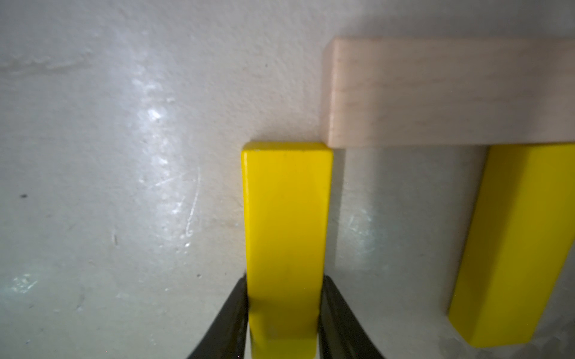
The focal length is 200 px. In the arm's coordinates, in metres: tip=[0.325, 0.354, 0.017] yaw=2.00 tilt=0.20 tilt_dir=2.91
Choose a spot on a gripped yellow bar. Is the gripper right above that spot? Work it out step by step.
Gripped yellow bar: at (285, 211)
Spot straight below the gripper: (285, 293)
Gap right in the image ≈ -0.002 m
Gap up in the image ≈ 0.046 m
Image right, in the arm's axes = (cos(yaw), sin(yaw)) = (cos(2.00), sin(2.00)) = (-0.416, 0.909)
Image up, in the arm's axes = (-sin(yaw), cos(yaw)) = (-0.909, -0.416)
Move = gap right × image right + gap up × image up = -0.002 × (-0.416, 0.909) + 0.046 × (-0.909, -0.416) = (-0.041, -0.021) m
Goal = tip + move = (0.325, 0.354) + (-0.041, -0.021) = (0.284, 0.333) m
Distance to move = √((-0.041)² + (-0.021)²) = 0.046 m
Lined up (within 0.02 m)? 0.046 ≥ 0.02, so no
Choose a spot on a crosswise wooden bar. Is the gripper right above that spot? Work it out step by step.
Crosswise wooden bar: at (451, 93)
Spot straight below the gripper: (285, 293)
Gap right in the image ≈ 0.050 m
Gap up in the image ≈ 0.082 m
Image right, in the arm's axes = (cos(yaw), sin(yaw)) = (cos(2.00), sin(2.00)) = (-0.416, 0.909)
Image up, in the arm's axes = (-sin(yaw), cos(yaw)) = (-0.909, -0.416)
Move = gap right × image right + gap up × image up = 0.050 × (-0.416, 0.909) + 0.082 × (-0.909, -0.416) = (-0.095, 0.011) m
Goal = tip + move = (0.325, 0.354) + (-0.095, 0.011) = (0.230, 0.365) m
Distance to move = √((-0.095)² + 0.011²) = 0.096 m
Lined up (within 0.02 m)? 0.096 ≥ 0.02, so no
